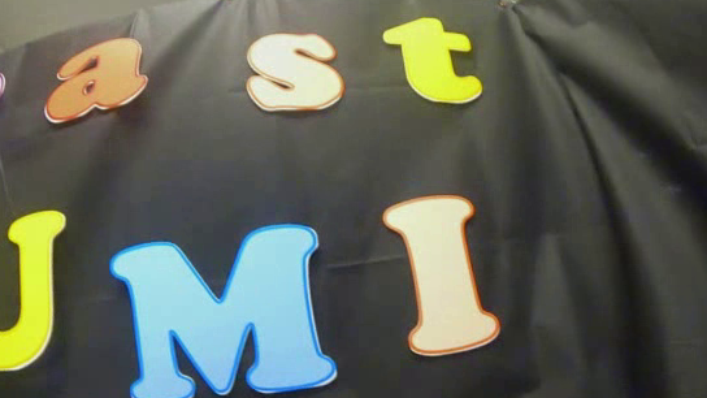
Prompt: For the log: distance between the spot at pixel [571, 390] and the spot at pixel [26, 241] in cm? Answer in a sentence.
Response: The Euclidean distance from the spot at pixel [571, 390] to the spot at pixel [26, 241] measures 103.0 cm.

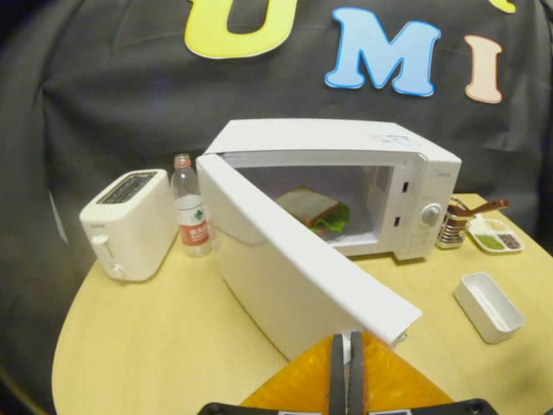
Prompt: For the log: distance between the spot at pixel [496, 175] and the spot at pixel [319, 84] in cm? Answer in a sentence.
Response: The Euclidean distance from the spot at pixel [496, 175] to the spot at pixel [319, 84] measures 78.2 cm.

